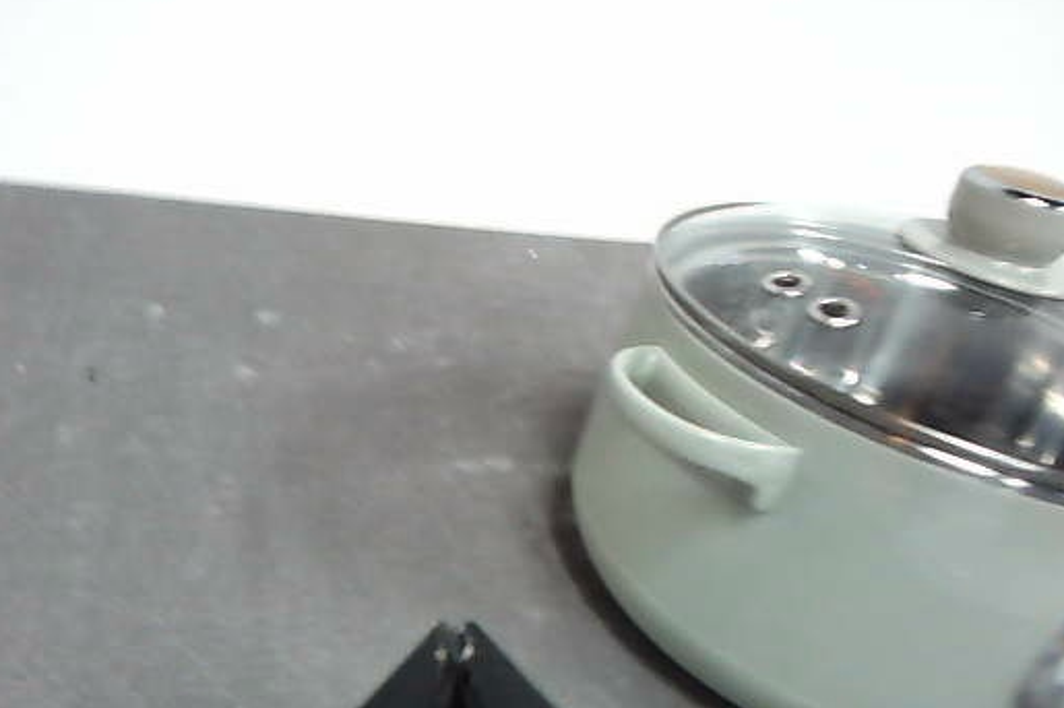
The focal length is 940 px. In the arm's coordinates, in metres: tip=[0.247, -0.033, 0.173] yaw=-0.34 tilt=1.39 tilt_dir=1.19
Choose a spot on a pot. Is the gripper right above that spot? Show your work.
Pot: at (837, 465)
Spot straight below the gripper: below the image
Error right in the image: about 0.124 m
Error up in the image: about 0.142 m
Image right, in the arm's axes = (cos(yaw), sin(yaw)) = (cos(-0.34), sin(-0.34)) = (0.943, -0.333)
Image up, in the arm's axes = (-sin(yaw), cos(yaw)) = (0.333, 0.943)
Move = error right * image right + error up * image up = 0.124 * (0.943, -0.333) + 0.142 * (0.333, 0.943) = (0.164, 0.093) m
Goal = tip + move = (0.247, -0.033) + (0.164, 0.093) = (0.411, 0.060) m
Length of the move = sqrt(0.164^2 + 0.093^2) = 0.189 m
Lined up (within 0.02 m)? 0.189 >= 0.02, so no
